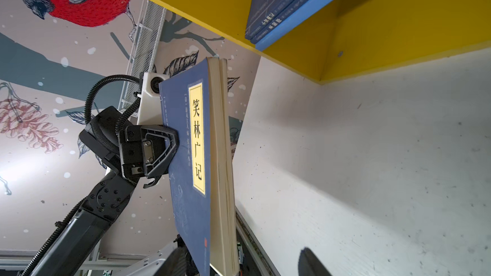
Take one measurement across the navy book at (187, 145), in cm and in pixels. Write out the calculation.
Physical span ≈ 18.6 cm
Edges: (183, 71), (195, 264)
Apparent span = √((195 − 183)² + (264 − 71)²) = 193 px
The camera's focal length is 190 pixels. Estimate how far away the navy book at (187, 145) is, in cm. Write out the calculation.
Distance = focal length × physical span ÷ apparent span = 190 × 18.6 ÷ 193 = 18.3 cm
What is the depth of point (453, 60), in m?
0.185
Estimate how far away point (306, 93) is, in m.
0.379
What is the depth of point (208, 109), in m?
0.150
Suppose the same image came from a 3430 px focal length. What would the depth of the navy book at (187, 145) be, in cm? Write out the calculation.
Distance = focal length × physical span ÷ apparent span = 3430 × 18.6 ÷ 193 = 330.6 cm
